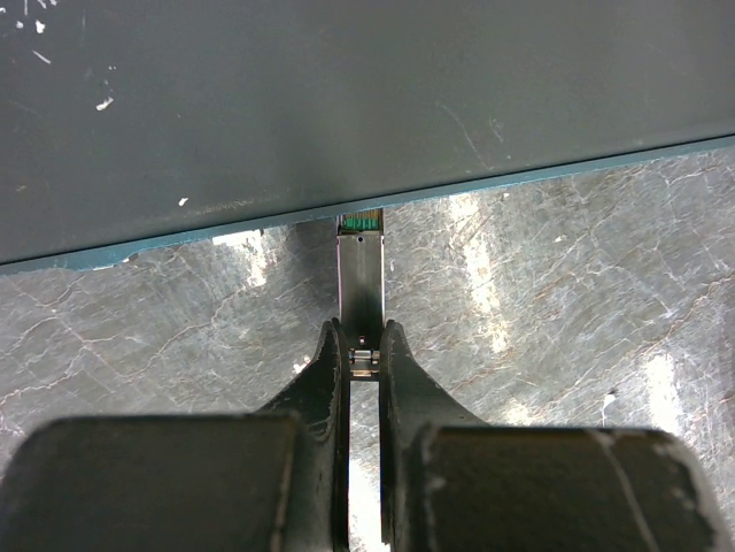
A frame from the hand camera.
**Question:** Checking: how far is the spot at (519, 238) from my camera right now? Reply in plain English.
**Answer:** It's about 0.157 m away.

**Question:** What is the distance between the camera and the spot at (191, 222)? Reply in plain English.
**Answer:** Estimated at 0.102 m.

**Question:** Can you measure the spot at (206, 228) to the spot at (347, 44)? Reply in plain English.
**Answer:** About 0.051 m.

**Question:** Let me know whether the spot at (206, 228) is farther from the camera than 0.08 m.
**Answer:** yes

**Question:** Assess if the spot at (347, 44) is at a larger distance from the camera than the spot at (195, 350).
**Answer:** no

